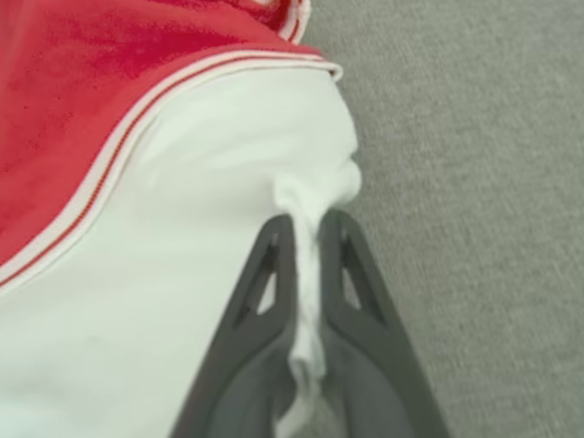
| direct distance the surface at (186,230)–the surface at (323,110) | 4.3 cm. |
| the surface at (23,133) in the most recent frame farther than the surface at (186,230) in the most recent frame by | 3.9 cm. |
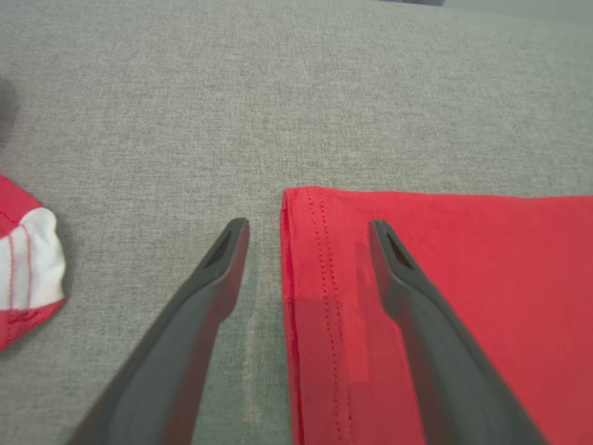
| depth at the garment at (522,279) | 13.2 cm. |
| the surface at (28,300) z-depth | 10.7 cm. |
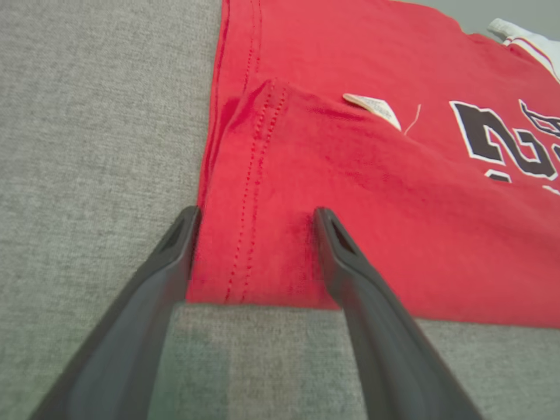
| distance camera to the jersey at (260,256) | 10.0 cm. |
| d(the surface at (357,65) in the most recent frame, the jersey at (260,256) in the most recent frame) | 13.1 cm. |
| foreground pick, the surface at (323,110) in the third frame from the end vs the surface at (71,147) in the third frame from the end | The surface at (323,110) in the third frame from the end. |
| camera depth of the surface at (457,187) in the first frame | 18.8 cm. |
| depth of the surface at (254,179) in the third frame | 11.0 cm. |
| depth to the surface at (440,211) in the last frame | 14.0 cm. |
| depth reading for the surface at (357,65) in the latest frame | 16.7 cm. |
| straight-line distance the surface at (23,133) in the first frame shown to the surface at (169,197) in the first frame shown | 6.5 cm. |
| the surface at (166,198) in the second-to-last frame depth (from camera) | 13.2 cm. |
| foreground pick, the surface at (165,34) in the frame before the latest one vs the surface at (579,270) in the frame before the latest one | The surface at (579,270) in the frame before the latest one. |
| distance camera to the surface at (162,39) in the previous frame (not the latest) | 16.7 cm. |
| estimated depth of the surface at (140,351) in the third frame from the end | 13.0 cm. |
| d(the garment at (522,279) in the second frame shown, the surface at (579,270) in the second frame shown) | 3.1 cm. |
